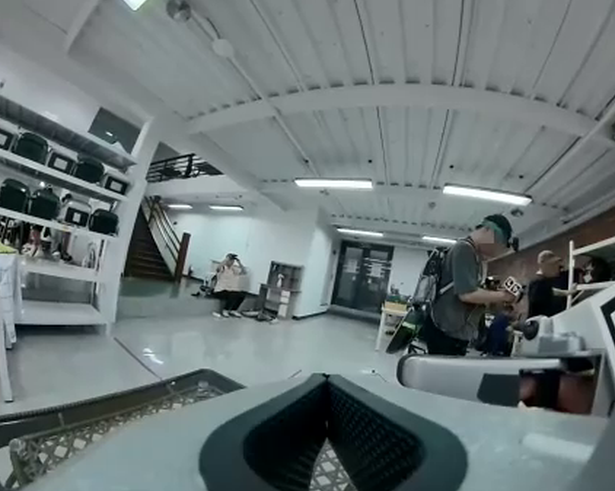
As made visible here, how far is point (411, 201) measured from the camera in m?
4.20

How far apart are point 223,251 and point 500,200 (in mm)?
6049

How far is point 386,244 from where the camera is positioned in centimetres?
547.0

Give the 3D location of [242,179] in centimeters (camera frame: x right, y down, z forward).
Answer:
(-133.0, -135.2, 442.4)

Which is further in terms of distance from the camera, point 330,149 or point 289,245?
point 289,245

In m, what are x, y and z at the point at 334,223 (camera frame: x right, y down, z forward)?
(0.708, -0.587, 5.791)

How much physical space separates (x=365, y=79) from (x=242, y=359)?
330.8cm

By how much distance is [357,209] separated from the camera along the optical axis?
523.0 cm

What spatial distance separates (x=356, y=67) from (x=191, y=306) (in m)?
4.15

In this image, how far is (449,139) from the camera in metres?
2.31

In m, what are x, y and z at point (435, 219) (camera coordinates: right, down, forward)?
(2.999, -0.671, 4.726)

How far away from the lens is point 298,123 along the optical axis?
2804mm

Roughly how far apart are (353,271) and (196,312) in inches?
147.95

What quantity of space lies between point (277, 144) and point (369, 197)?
7.081ft

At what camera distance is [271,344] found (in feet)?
10.07

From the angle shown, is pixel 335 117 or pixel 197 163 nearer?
pixel 335 117

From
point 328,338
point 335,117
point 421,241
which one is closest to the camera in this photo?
point 335,117

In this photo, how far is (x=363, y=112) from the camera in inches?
93.02

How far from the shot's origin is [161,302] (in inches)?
122.28

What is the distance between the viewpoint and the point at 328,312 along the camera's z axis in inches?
220.41

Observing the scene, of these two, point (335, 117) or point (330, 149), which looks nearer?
point (335, 117)

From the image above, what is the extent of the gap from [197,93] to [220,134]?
93.0 cm

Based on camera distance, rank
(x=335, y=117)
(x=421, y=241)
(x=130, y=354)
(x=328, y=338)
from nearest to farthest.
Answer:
(x=130, y=354), (x=335, y=117), (x=328, y=338), (x=421, y=241)
